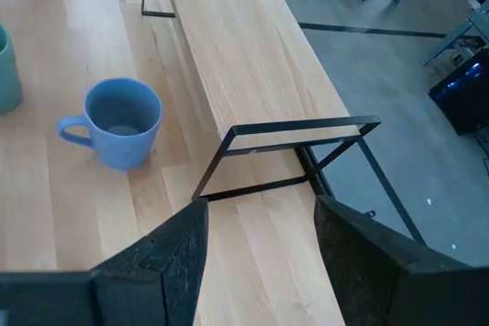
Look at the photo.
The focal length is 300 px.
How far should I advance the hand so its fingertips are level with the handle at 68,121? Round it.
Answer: 0.23 m
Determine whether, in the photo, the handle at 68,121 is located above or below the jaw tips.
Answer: above
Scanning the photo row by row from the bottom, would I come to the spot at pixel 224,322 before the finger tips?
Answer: yes
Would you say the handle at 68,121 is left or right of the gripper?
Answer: left
